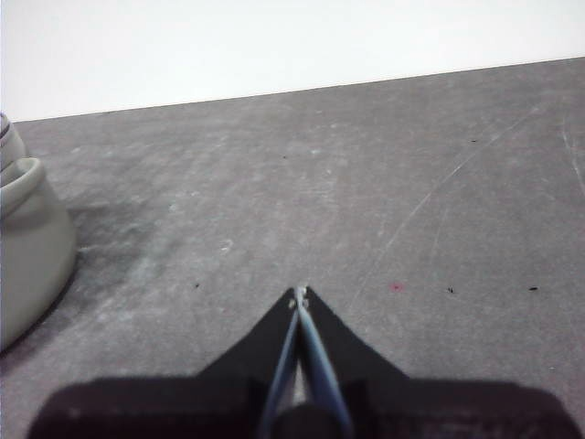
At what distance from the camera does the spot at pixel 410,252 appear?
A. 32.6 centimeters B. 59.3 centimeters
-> A
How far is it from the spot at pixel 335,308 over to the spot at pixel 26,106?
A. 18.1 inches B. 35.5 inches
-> B
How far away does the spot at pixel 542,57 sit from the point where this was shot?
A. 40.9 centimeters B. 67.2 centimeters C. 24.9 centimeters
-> B
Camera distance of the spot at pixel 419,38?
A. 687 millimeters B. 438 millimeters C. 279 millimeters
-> A
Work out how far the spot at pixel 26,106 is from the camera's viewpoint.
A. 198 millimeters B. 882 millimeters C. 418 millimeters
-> B
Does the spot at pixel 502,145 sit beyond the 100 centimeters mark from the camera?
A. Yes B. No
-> B
